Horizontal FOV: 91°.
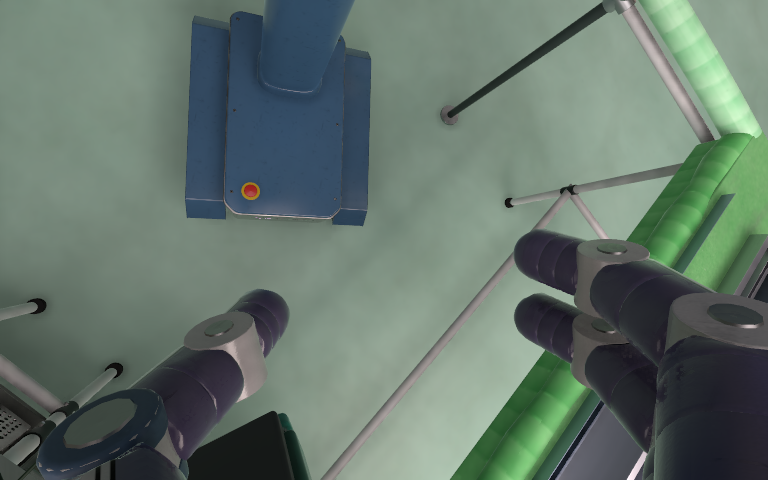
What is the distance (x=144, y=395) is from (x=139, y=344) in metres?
1.307

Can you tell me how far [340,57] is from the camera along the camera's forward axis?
3.655 ft

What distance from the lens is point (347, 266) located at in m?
1.378

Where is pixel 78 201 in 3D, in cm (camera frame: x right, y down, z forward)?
(-89.9, -11.3, 111.0)

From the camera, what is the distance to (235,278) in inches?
49.12

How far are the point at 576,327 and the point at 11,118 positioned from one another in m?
1.509

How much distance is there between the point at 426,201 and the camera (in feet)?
4.909

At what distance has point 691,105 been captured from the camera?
2.892 ft

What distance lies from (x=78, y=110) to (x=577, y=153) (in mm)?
1930

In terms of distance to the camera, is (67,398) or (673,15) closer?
(673,15)

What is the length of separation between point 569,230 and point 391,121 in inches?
38.03

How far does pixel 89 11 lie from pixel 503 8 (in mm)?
1543

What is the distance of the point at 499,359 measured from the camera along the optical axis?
1584mm

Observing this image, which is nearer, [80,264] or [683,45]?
[683,45]

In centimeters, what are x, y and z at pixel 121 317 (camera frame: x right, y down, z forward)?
(-79.0, 23.3, 113.6)

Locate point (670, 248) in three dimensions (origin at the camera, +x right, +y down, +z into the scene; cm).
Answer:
(55.1, 1.6, 72.5)

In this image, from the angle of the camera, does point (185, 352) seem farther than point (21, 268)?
No

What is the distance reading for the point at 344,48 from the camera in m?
1.120

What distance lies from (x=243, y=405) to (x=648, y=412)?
1370 millimetres

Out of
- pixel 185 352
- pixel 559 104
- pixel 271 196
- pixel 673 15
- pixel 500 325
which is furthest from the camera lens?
pixel 559 104

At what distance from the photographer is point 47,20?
1.102 metres

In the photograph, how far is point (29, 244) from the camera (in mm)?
1068

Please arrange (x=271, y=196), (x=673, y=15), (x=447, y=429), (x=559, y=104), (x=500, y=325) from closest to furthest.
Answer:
(x=673, y=15) → (x=271, y=196) → (x=447, y=429) → (x=500, y=325) → (x=559, y=104)
